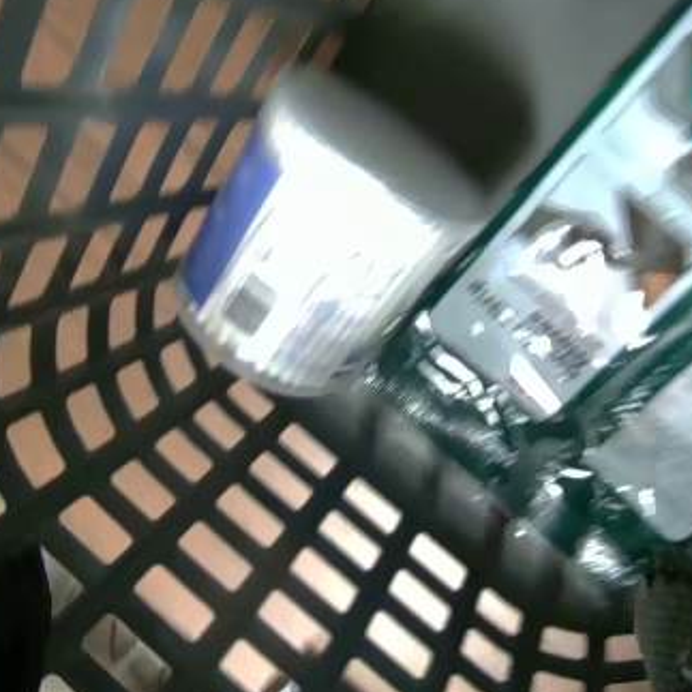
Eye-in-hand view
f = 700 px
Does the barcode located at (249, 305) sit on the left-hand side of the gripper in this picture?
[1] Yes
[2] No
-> 1
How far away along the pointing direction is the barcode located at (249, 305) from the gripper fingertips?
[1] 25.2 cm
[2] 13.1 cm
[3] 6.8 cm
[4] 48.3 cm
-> 2
